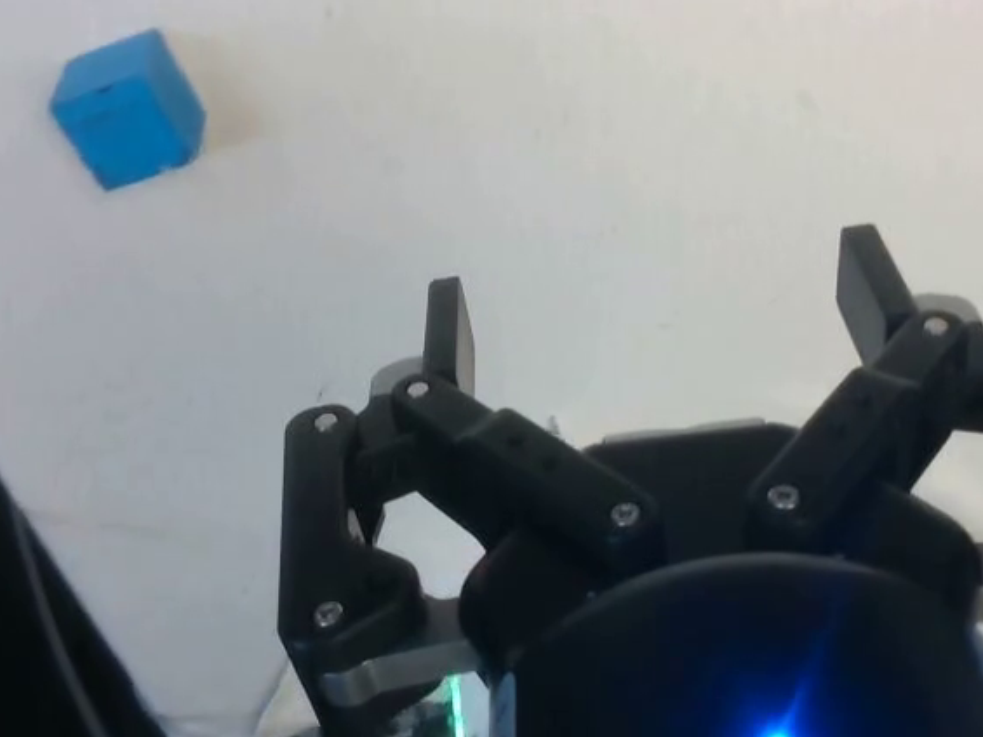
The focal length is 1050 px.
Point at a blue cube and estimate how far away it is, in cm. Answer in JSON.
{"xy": [127, 108], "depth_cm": 50.0}
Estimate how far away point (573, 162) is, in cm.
59.5
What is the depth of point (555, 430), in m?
0.734
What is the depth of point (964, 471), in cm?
81.2
